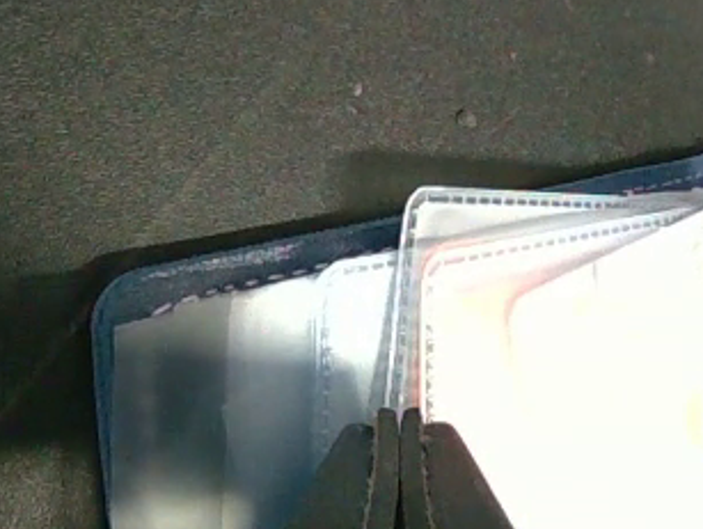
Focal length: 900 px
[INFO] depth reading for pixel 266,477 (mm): 98
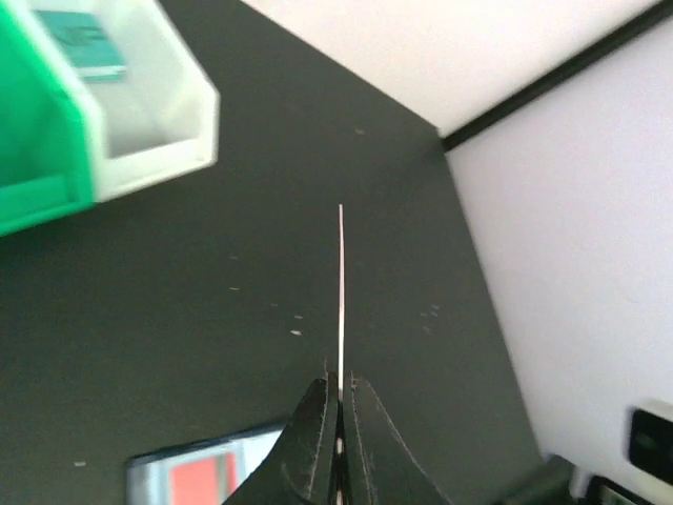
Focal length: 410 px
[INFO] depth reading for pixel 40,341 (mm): 267
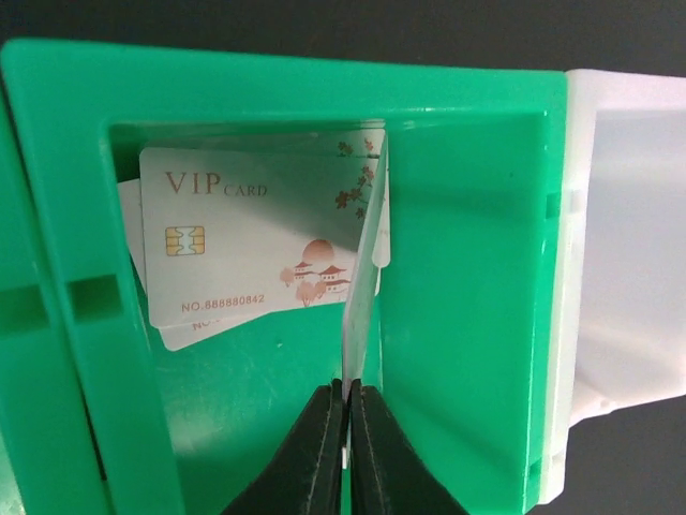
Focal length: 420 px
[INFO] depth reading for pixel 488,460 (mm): 151
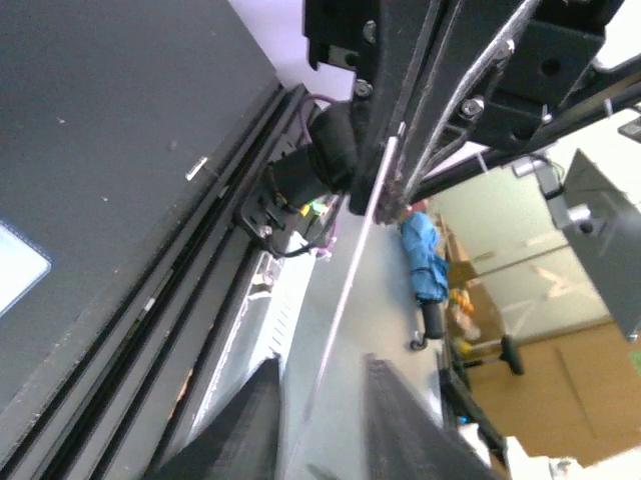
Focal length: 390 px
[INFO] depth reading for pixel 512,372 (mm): 3619
